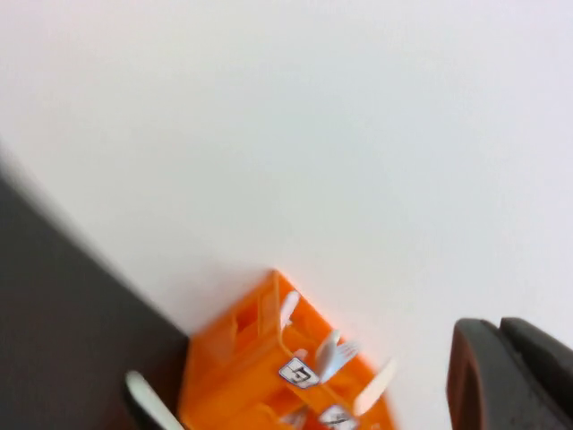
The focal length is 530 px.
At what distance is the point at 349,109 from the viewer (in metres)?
0.53

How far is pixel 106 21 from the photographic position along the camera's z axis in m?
0.48

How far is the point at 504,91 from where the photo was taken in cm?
53.1

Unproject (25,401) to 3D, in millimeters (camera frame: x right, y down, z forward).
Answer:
(-186, 131, 382)

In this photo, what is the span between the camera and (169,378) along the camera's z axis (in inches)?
21.58

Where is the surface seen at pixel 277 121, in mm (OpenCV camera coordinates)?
(-10, -94, 525)

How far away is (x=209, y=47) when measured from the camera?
49.5cm

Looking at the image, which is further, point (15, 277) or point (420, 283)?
point (420, 283)

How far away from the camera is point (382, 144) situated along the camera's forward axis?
1.778ft

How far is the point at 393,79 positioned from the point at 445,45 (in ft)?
0.18

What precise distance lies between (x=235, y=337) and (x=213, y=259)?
0.288 feet

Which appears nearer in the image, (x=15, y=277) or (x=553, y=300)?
(x=15, y=277)

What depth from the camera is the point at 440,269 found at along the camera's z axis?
1.994 feet

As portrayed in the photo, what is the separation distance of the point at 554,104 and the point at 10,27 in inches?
20.44

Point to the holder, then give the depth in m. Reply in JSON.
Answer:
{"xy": [243, 358], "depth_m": 0.501}

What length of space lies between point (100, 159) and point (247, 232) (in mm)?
164

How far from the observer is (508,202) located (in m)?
0.58
